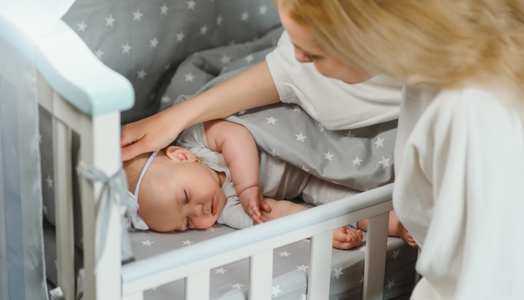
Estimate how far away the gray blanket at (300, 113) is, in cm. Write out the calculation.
Edges: (234, 113), (392, 181)
Actual span ≈ 25.7 cm
Span in the image = √((392 - 234)² + (181 - 113)²) = 172 px
Focal length ≈ 1150 px
Distance = focal length × actual span / span in the image = 1150 × 25.7 / 172 = 171.8 cm
